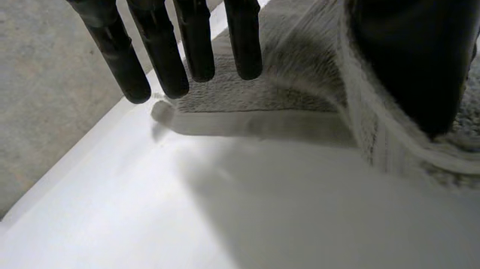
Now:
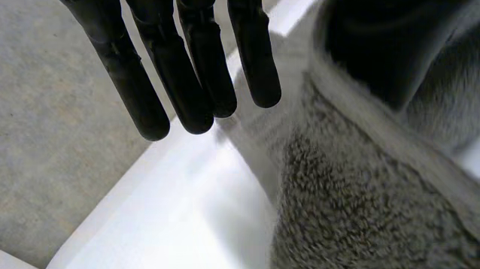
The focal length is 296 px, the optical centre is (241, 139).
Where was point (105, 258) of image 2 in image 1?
[53, 216]
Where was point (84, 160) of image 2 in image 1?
[43, 116]
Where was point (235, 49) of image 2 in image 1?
hidden
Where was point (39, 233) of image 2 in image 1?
out of view
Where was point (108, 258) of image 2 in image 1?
[56, 217]
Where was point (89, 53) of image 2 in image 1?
[49, 2]
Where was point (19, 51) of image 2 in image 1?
out of view
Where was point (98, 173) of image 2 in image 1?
[58, 130]
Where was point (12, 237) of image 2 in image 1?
out of view
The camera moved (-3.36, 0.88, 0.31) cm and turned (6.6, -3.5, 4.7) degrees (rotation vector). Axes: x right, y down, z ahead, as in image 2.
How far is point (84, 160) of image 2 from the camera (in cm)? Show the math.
In image 1: (43, 116)
Lens distortion: small
Without the rotation = (43, 116) rotated by (-6.6, 3.5, -4.7) degrees = (68, 165)
Parallax in x = 68 - 84 = -16 px
Pixels from centre = 68 - 241 = -173 px
Depth = (focal length * move right - pixels from centre * move ahead) / parallax = (296 * (-3.36) - (-173) * 0.31) / (-16) = (-994.56 - (-53.63)) / (-16) = -940.93 / (-16) = 58.8 cm
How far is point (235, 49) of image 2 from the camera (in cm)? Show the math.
In image 1: hidden, so can't triangulate
Depth by eye ~ 67.9 cm
